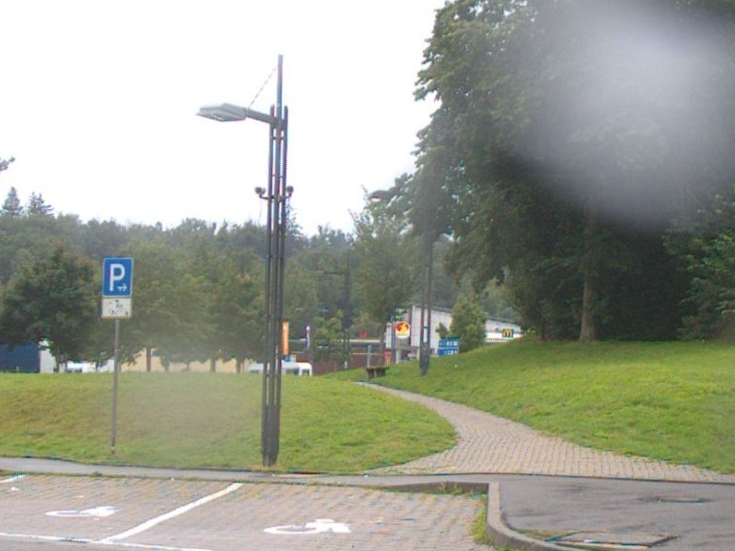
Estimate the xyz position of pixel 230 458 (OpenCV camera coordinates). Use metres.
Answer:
(-2.16, 2.74, 24.30)

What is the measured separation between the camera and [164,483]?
21.0m

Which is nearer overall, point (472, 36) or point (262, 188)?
point (262, 188)

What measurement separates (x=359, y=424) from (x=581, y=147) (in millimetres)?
21400

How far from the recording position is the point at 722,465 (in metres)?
20.9

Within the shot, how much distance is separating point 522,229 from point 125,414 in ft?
84.6

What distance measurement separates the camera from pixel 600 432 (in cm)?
2588

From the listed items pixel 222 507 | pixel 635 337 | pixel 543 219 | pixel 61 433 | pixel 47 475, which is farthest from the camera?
pixel 543 219

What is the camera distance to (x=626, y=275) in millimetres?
48947

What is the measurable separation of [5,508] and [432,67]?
2982 cm

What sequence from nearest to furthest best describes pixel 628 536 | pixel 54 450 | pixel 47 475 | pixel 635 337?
pixel 628 536 < pixel 47 475 < pixel 54 450 < pixel 635 337

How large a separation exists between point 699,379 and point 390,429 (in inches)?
323

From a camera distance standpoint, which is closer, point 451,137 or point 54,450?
point 54,450

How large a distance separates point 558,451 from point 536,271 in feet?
89.6

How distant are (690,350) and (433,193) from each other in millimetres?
8723

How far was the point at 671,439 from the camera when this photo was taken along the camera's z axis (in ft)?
84.6

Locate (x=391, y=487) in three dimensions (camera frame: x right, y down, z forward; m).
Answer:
(0.30, 2.55, 19.43)

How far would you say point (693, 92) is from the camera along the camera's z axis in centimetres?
4101

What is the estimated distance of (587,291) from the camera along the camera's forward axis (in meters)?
46.5

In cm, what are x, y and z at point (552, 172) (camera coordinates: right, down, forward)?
(545, -287, 4563)

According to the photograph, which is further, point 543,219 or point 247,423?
point 543,219

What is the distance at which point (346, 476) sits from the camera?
21.1 metres

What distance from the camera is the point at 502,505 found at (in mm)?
15920
